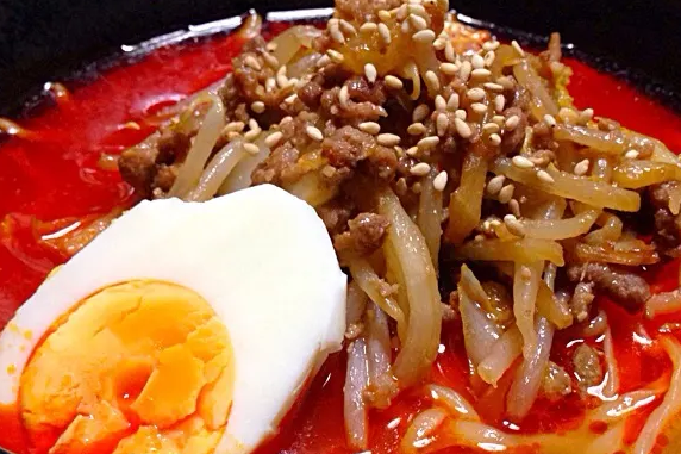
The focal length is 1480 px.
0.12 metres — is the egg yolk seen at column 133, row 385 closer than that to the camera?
no
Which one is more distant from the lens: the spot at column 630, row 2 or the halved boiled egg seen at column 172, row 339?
It would be the spot at column 630, row 2.
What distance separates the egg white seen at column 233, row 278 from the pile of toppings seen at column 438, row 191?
My estimate is 3.3 centimetres.
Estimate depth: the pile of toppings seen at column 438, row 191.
The camera is 21.2 centimetres from the pile of toppings seen at column 438, row 191.
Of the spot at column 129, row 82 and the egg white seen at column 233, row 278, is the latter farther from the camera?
no
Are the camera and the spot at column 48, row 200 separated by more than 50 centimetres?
no
